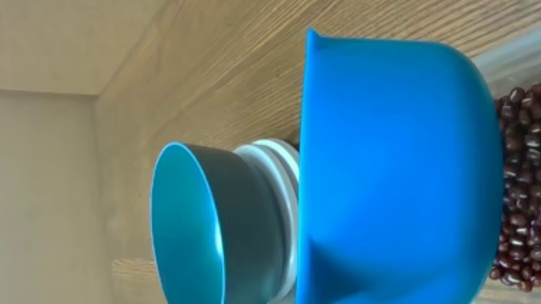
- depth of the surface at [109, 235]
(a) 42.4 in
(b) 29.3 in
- a
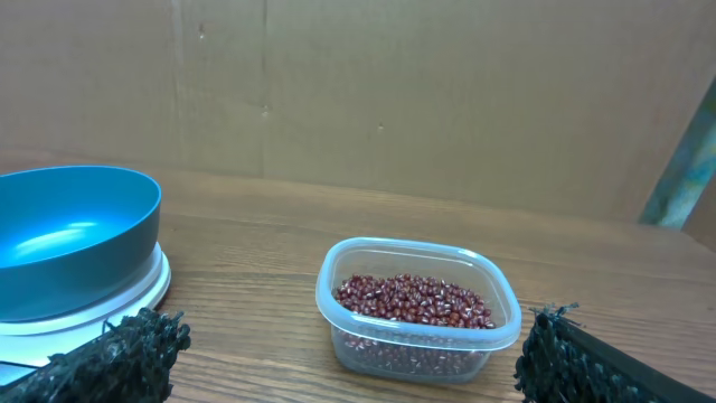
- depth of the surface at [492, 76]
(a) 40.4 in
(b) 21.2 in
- b
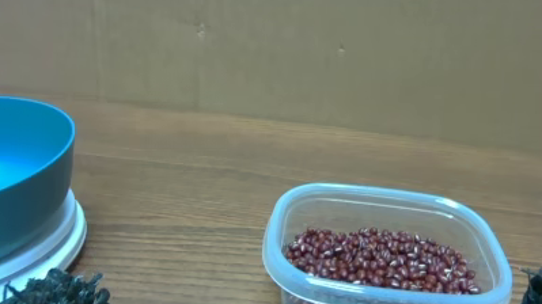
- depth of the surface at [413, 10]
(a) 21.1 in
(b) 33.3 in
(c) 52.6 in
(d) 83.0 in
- a
